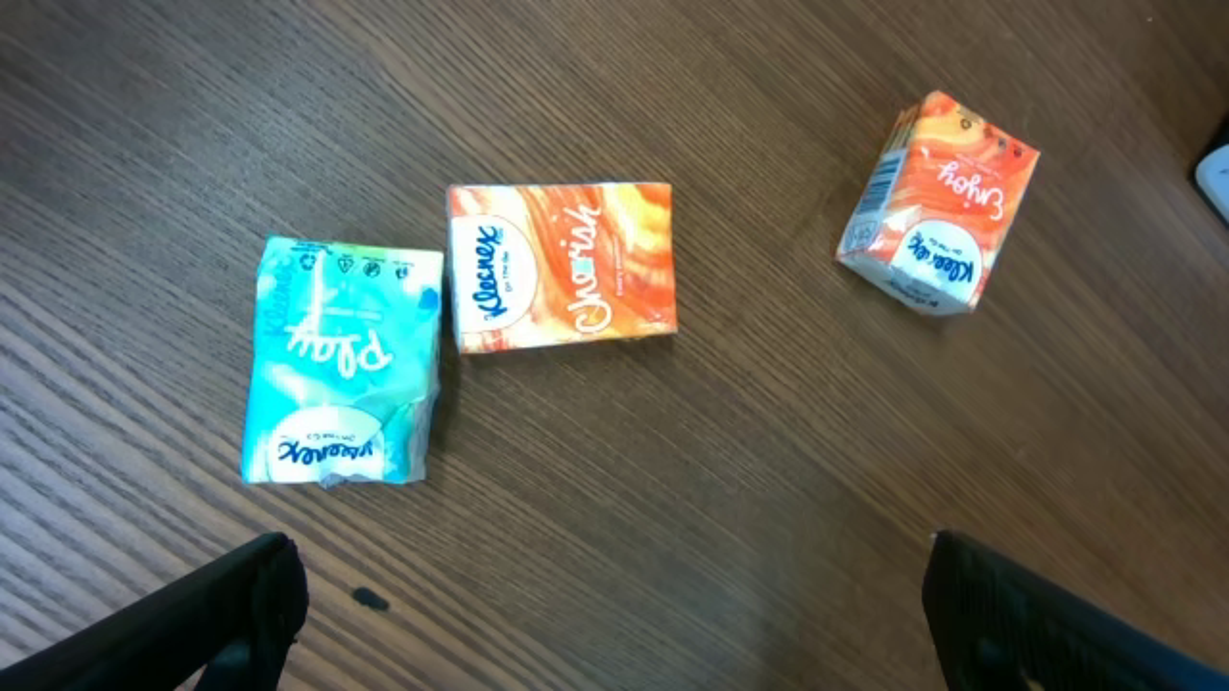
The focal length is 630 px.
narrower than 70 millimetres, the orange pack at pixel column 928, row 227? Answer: yes
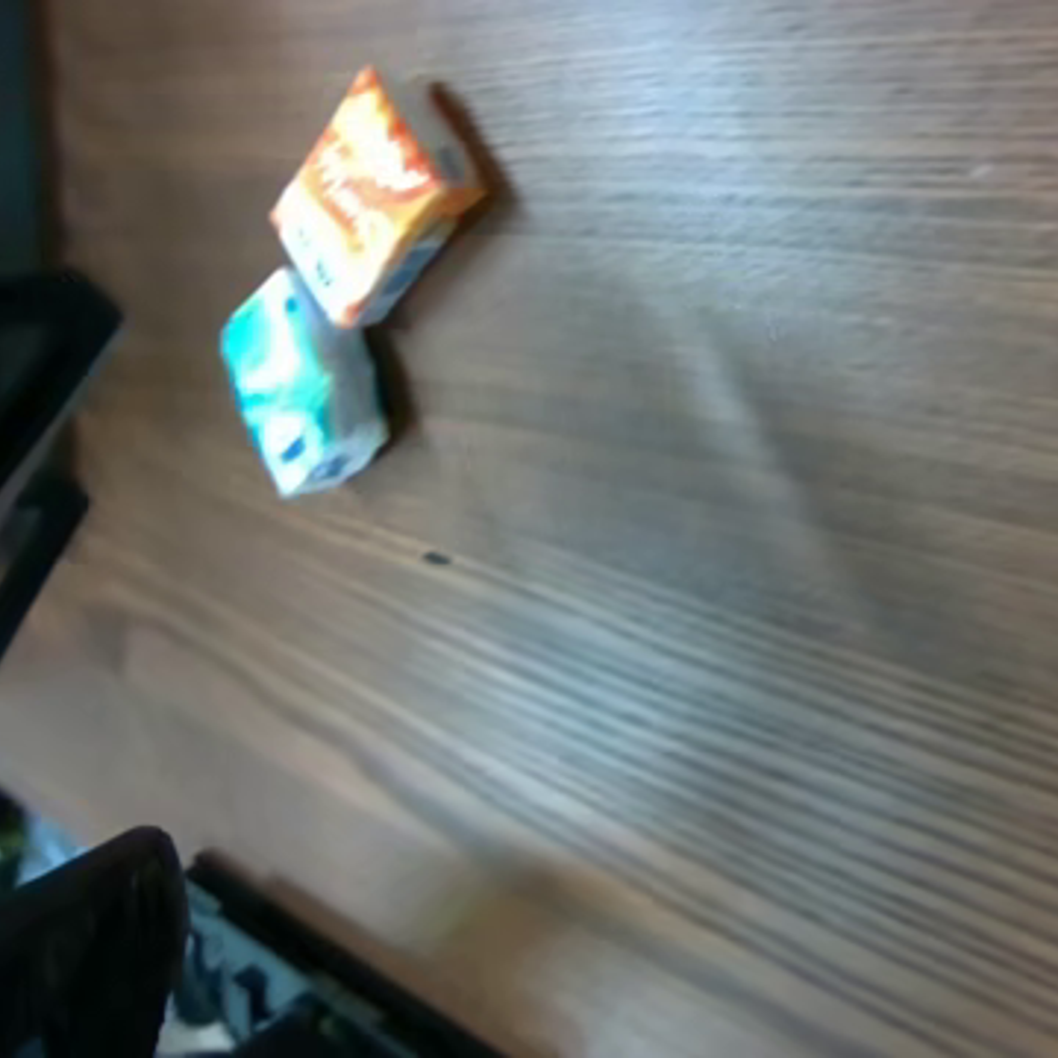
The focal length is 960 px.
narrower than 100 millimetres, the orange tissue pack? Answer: yes
